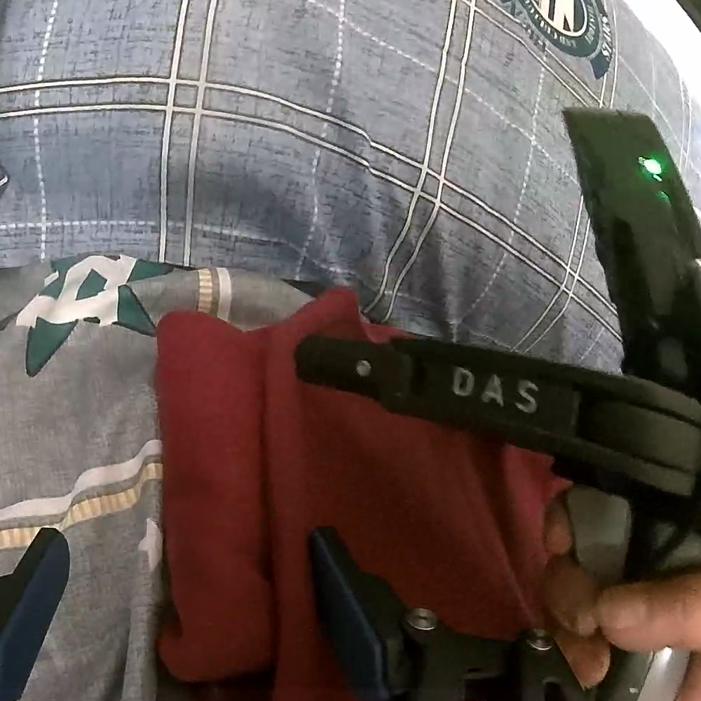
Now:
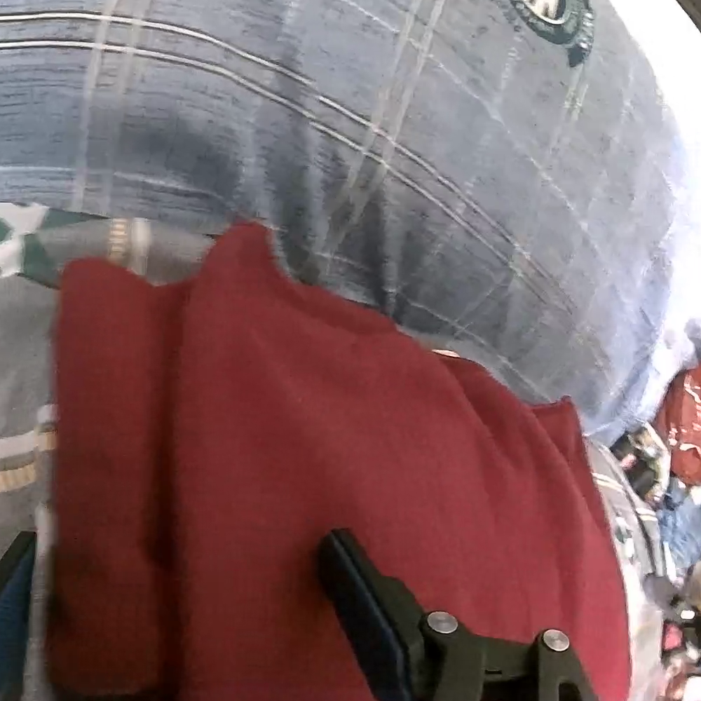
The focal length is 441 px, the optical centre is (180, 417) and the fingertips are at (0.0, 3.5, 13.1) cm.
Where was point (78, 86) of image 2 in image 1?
[153, 146]
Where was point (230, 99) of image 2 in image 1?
[293, 153]
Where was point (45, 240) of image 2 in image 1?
[137, 291]
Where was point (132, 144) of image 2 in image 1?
[208, 198]
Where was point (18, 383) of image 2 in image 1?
[121, 420]
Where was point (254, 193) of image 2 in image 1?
[322, 240]
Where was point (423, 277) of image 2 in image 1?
[482, 308]
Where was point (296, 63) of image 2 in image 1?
[347, 113]
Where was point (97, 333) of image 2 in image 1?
[196, 377]
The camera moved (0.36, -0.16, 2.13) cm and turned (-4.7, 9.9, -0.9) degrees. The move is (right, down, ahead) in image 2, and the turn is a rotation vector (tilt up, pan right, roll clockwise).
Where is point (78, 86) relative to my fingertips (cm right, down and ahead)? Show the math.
In image 1: (153, 146)
Lens distortion: too large to triangulate
Estimated depth ≈ 15.9 cm
Right of the camera ≈ -4.8 cm
Down from the camera ≈ -15.5 cm
From the fingertips = (right, down, depth) - fingertips = (-4.8, -15.5, 15.9) - (0.0, 3.5, 13.1) = (-4.8, -19.0, 2.8) cm
Would closing now pinch that exact spot? no
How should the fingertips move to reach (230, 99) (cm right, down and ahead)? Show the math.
In image 1: (293, 153)
Lens distortion: too large to triangulate
Estimated depth ≈ 16.9 cm
Right of the camera ≈ 2.4 cm
Down from the camera ≈ -15.2 cm
From the fingertips = (right, down, depth) - fingertips = (2.4, -15.2, 16.9) - (0.0, 3.5, 13.1) = (2.4, -18.7, 3.8) cm
Would closing now pinch that exact spot? no
